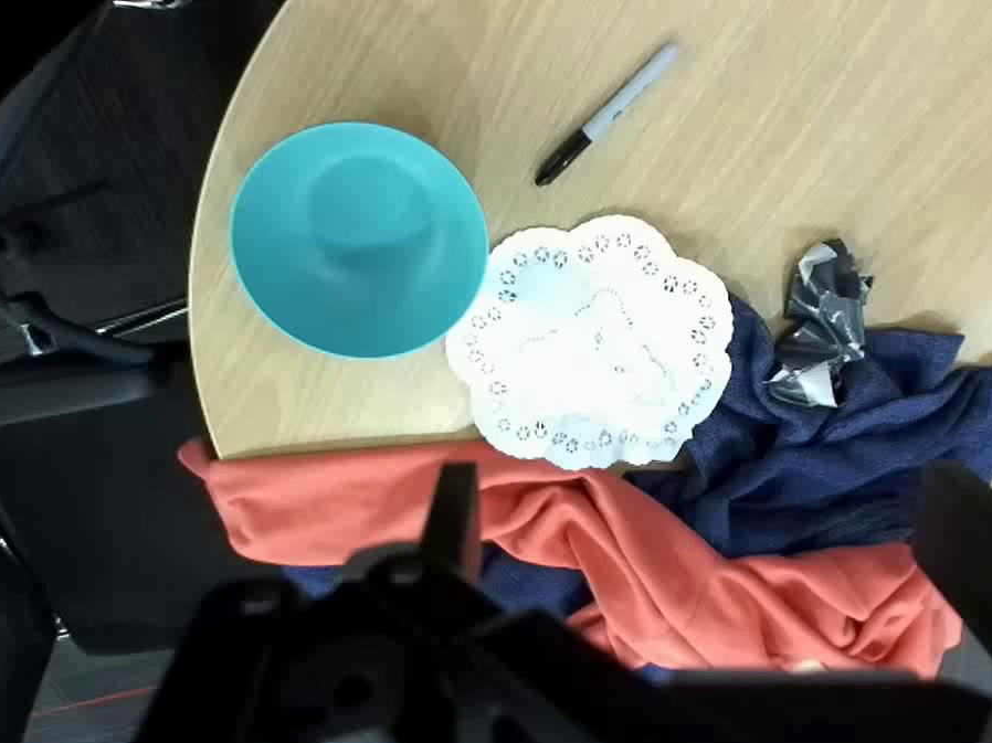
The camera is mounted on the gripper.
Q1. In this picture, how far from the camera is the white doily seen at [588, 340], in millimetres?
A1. 661 mm

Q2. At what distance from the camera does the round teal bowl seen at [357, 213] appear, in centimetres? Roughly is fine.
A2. 59 cm

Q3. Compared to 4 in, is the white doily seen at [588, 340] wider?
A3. yes

